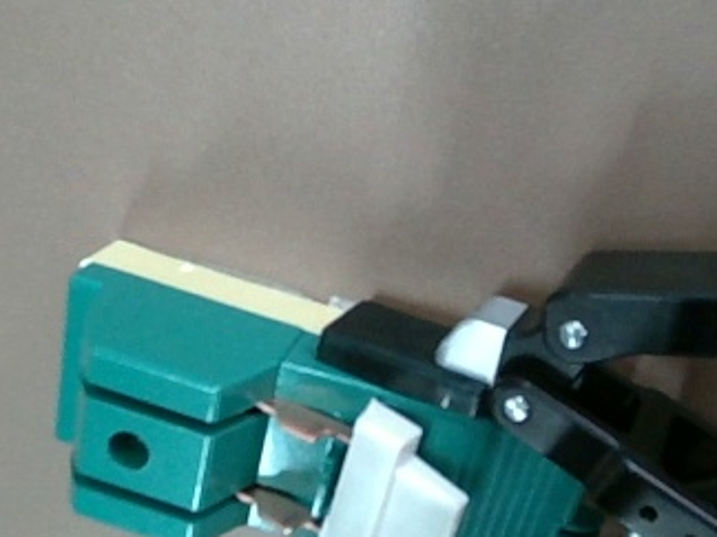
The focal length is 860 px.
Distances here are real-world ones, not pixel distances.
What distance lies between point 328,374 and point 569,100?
0.074 meters

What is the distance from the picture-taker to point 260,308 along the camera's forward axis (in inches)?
7.46

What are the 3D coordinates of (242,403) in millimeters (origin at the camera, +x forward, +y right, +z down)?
(167, -22, 26)

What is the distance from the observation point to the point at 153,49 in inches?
7.57

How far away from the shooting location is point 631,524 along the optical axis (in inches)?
5.85

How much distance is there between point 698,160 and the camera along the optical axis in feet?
0.556

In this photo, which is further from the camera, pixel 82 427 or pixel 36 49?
pixel 36 49

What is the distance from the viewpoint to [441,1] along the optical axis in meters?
0.174

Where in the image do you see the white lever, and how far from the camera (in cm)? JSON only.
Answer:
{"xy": [379, 513], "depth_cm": 16.3}

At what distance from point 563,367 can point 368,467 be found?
41 millimetres

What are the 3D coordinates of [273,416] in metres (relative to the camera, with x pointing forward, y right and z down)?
(0.172, -0.017, 0.030)

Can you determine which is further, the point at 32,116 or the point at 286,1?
the point at 32,116

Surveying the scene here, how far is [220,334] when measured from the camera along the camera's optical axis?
177 mm

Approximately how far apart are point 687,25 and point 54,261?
154 mm

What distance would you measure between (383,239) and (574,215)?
0.042m

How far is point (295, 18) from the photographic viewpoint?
0.182 m

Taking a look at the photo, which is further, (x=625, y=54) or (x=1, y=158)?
(x=1, y=158)

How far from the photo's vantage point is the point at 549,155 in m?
0.177
